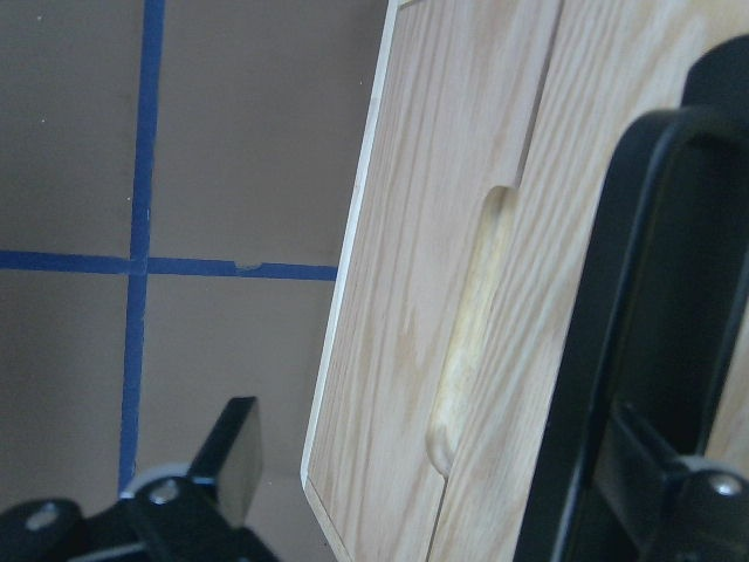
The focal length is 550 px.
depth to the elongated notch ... 8.9 inches
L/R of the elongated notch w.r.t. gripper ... right
